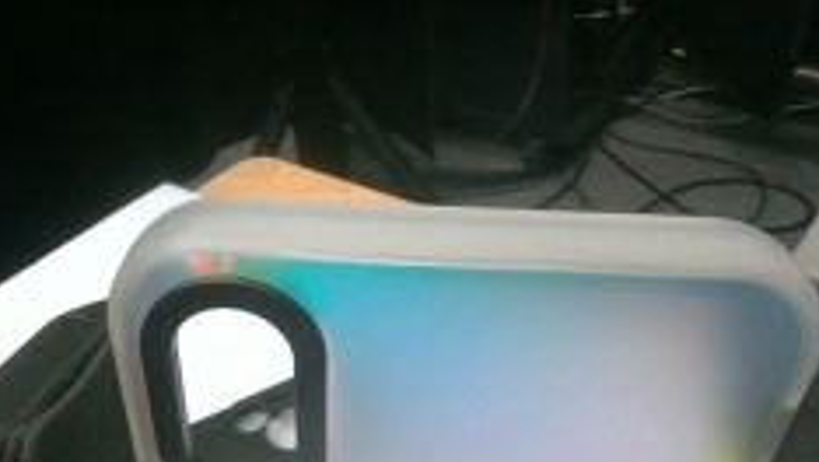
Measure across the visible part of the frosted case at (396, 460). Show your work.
Real span: about 6.6 cm
Opposite edges: (138, 460), (768, 460)
Span in pixels = 768 - 138 = 630 px
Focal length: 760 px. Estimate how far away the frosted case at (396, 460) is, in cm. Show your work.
Depth = focal length * real span / span in pixels = 760 * 6.6 / 630 = 8.0 cm
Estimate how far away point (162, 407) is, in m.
0.077
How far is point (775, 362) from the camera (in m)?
0.072
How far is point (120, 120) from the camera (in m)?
1.328
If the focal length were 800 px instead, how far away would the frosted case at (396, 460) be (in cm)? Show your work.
Depth = focal length * real span / span in pixels = 800 * 6.6 / 630 = 8.4 cm
